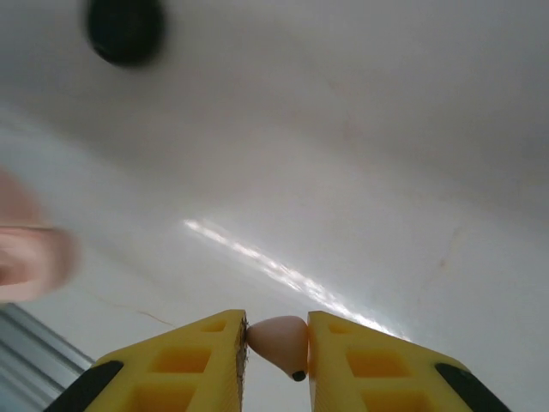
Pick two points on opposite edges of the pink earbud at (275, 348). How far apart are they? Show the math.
True size ~ 1.4 cm
Edge pixels: (251, 348), (307, 348)
Apparent size = 307 - 251 = 56 px
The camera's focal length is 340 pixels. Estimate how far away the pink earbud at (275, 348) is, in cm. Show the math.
Distance = focal length * true size / apparent size = 340 * 1.4 / 56 = 8.5 cm
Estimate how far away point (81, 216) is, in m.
0.243
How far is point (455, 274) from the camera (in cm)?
17.0
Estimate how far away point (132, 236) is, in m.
0.231
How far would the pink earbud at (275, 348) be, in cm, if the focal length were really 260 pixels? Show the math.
Distance = focal length * true size / apparent size = 260 * 1.4 / 56 = 6.5 cm
